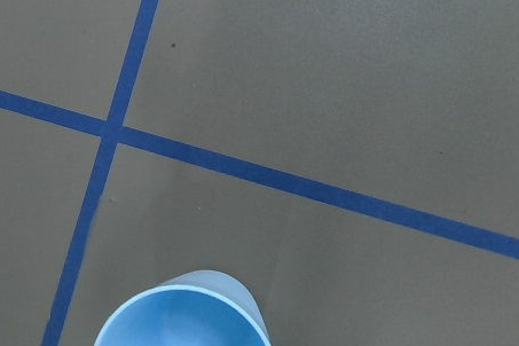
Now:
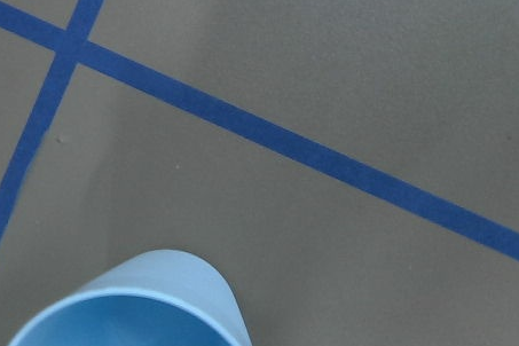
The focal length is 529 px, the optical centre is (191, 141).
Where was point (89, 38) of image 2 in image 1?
[124, 124]
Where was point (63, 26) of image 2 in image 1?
[104, 118]
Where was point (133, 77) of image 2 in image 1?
[159, 147]
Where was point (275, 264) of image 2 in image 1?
[282, 271]
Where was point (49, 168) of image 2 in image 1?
[107, 222]
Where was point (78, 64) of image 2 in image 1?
[118, 144]
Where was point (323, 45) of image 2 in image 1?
[292, 105]
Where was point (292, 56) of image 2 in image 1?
[271, 116]
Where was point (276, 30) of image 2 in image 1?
[256, 99]
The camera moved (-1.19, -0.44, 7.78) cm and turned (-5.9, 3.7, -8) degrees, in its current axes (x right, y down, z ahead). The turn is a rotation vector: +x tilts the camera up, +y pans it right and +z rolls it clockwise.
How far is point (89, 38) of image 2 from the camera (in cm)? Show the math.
In image 1: (124, 124)
Lens distortion: small
Corrected for the turn = (124, 124) rotated by (5.9, -3.7, 8) degrees = (95, 57)
Shift in y = 57 - 38 = 19 px
Pixels from centre = 57 - 141 = -84 px
Depth = (focal length * move down - pixels from centre * move ahead) / shift = (529 * (-0.44) - (-84) * 7.78) / 19 = (-232.76 - (-653.52)) / 19 = 420.76 / 19 = 22.1 cm
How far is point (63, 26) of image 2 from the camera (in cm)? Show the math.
In image 1: (104, 118)
Lens distortion: small
Corrected for the turn = (104, 118) rotated by (5.9, -3.7, 8) degrees = (75, 48)
Shift in y = 48 - 26 = 22 px
Pixels from centre = 48 - 141 = -93 px
Depth = (focal length * move down - pixels from centre * move ahead) / shift = (529 * (-0.44) - (-93) * 7.78) / 22 = (-232.76 - (-723.54)) / 22 = 490.78 / 22 = 22.3 cm
